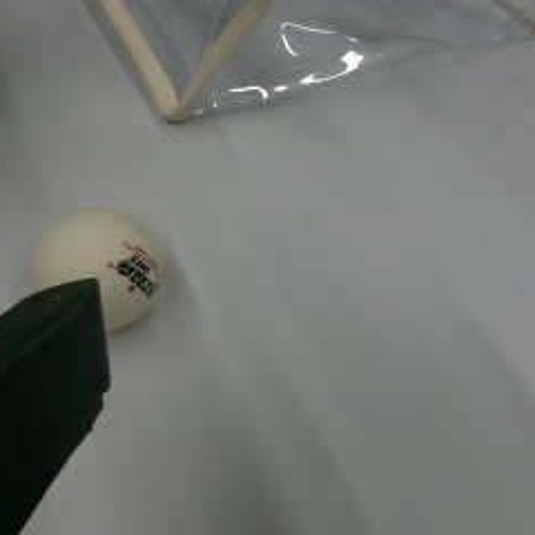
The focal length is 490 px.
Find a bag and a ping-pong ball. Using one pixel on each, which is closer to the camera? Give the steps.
Bag: at (226, 54), depth ≈ 20.0 cm
Ping-pong ball: at (94, 246), depth ≈ 14.0 cm
Compare the depths: 14.0 < 20.0
Closer to the camera: ping-pong ball
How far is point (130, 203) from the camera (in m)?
0.20
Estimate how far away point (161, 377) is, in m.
0.16
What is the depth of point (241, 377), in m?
0.16
